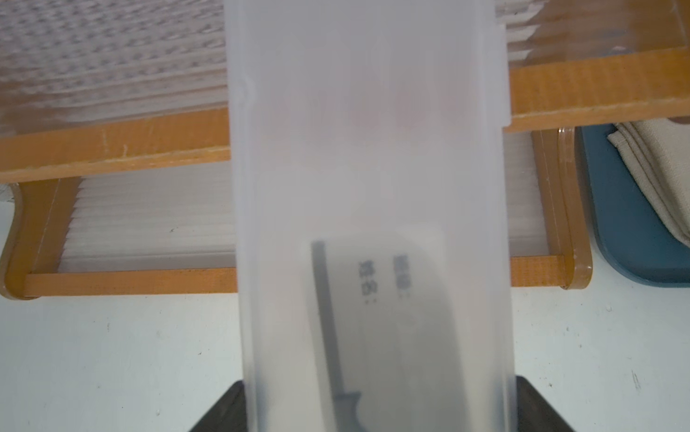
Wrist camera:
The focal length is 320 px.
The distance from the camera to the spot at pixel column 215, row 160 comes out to 123 mm.
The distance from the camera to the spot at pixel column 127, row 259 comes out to 288 mm.
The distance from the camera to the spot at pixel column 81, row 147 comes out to 130 mm.
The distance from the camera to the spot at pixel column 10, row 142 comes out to 139 mm.
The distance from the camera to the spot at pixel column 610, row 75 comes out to 99 mm.
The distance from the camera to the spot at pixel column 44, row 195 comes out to 316 mm.
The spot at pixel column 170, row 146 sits 122 mm from the camera.
